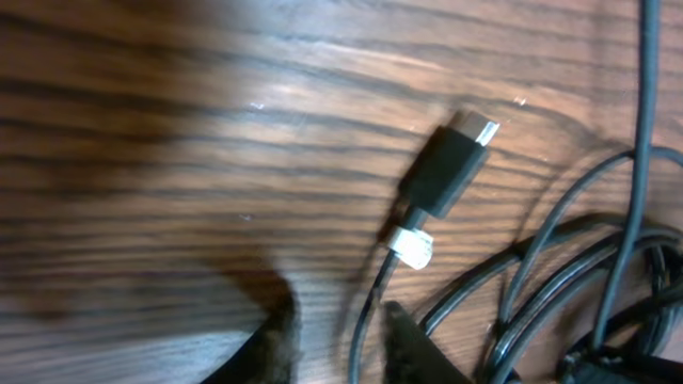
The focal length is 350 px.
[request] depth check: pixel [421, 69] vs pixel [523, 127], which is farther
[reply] Pixel [523, 127].
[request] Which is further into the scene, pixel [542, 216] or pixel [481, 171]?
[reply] Pixel [542, 216].
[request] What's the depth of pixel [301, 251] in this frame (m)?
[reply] 0.088 meters.
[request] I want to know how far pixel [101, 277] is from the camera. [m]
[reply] 0.071 meters.
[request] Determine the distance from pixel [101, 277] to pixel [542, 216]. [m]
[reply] 0.135 meters.
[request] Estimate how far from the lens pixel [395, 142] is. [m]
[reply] 0.086 meters.
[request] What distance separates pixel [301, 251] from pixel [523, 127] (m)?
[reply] 0.074 meters.
